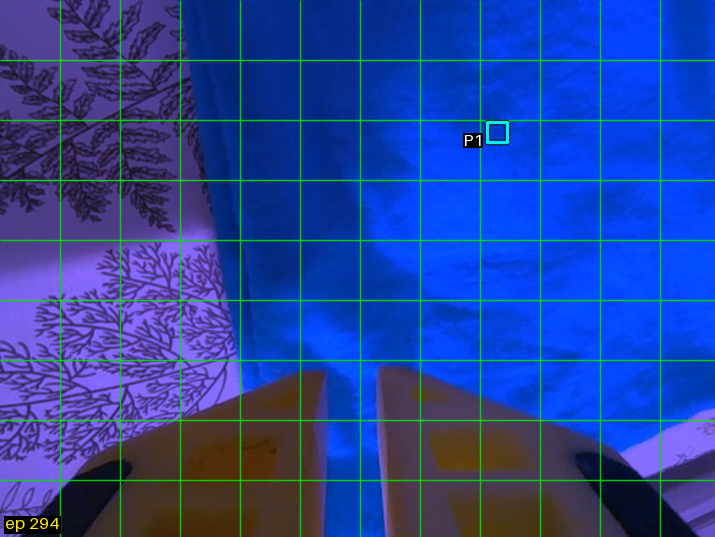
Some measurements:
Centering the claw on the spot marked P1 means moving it 3 centimeters right and 3 centimeters up.
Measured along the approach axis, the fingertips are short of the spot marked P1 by 5 centimeters.
